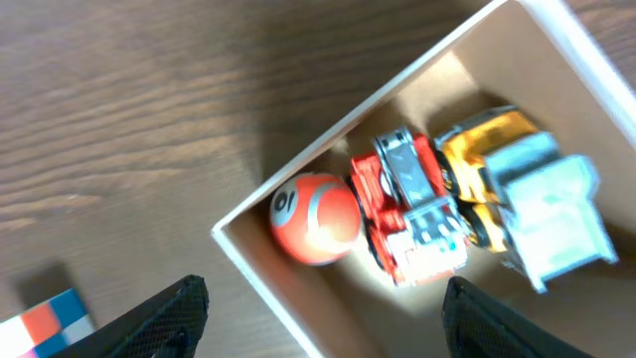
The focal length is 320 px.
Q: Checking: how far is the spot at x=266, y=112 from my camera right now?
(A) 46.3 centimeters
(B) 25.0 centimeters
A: (B)
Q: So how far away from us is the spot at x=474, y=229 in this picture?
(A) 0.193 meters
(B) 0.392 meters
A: (A)
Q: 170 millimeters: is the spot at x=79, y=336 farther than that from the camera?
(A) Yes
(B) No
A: (A)
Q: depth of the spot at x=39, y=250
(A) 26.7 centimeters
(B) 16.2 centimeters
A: (A)
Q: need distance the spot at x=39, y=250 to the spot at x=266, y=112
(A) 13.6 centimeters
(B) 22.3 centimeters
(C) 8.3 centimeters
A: (B)
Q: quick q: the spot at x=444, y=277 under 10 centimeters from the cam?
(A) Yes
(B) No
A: (B)
